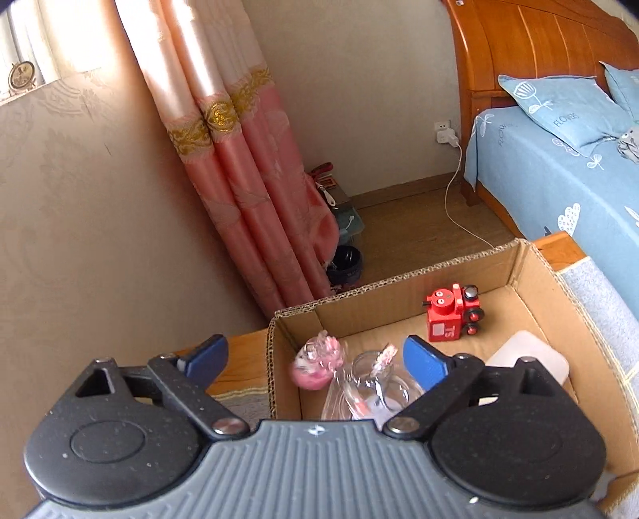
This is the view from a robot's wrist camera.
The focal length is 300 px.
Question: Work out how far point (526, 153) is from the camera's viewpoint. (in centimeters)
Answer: 68.9 cm

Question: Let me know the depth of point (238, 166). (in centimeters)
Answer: 45.8 cm

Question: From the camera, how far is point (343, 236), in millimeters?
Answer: 1015 mm

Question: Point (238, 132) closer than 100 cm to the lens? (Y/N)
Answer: Y

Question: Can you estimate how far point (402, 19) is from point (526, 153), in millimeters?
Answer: 664 mm

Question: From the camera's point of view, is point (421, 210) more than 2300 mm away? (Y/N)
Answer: N

